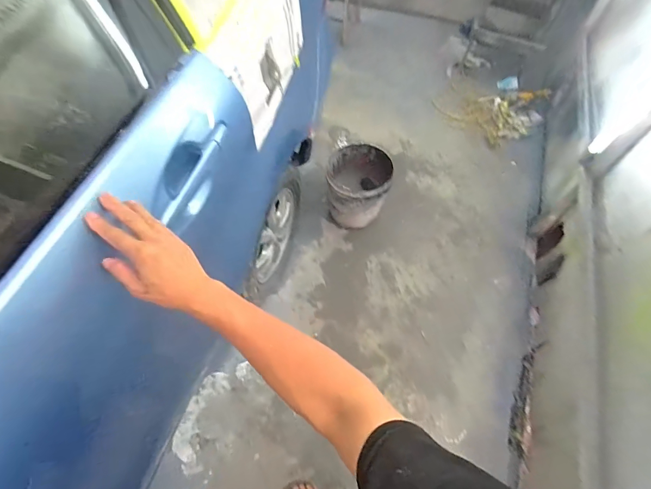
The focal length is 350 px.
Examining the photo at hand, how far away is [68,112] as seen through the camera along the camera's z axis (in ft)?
1.81

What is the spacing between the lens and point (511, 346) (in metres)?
1.55

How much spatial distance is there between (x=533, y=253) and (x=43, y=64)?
6.206 ft

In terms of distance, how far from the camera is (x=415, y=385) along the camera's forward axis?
56.57 inches

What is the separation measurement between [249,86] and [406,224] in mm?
1269

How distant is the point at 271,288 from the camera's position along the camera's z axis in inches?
65.45

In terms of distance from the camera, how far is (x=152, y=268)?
43.2 cm

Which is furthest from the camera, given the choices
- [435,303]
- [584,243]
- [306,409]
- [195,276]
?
[435,303]

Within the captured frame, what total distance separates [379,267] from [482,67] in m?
1.68

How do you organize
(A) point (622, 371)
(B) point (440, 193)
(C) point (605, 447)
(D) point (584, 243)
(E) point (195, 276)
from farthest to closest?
(B) point (440, 193), (D) point (584, 243), (A) point (622, 371), (C) point (605, 447), (E) point (195, 276)

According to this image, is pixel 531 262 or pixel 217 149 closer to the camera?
pixel 217 149

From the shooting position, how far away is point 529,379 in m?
1.42

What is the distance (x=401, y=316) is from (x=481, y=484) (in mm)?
1334

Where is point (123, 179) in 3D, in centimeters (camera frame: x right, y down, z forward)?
(-28.5, -9.2, 49.8)

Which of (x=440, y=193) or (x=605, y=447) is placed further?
(x=440, y=193)

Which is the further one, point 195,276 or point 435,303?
point 435,303

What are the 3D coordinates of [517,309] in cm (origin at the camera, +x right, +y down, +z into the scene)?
(88.1, 29.6, 162.0)

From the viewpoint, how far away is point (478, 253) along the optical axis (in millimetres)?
1761

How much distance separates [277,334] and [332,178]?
130.2cm

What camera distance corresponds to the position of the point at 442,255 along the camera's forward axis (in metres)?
1.76

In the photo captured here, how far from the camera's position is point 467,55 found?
2406 mm

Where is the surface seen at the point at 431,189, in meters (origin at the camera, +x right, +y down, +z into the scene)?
(0.578, -0.303, 1.935)

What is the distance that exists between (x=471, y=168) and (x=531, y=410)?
1.19 metres
